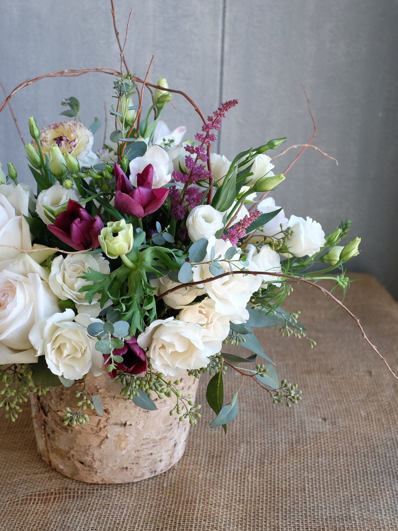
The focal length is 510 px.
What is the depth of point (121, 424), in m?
0.691
